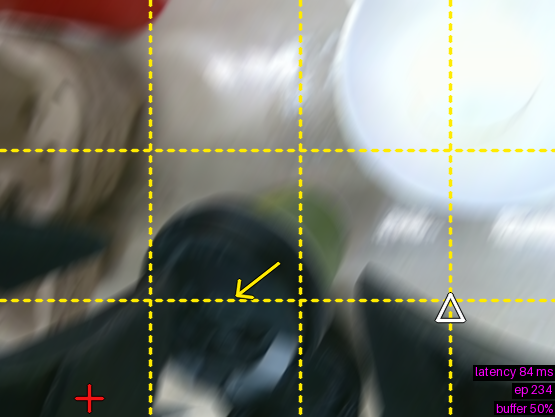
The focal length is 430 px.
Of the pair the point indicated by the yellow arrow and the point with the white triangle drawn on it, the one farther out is the point with the white triangle drawn on it.
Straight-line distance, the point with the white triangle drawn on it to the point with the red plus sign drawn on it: 23.4 centimeters.
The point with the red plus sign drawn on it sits 7.7 centimeters from the camera.
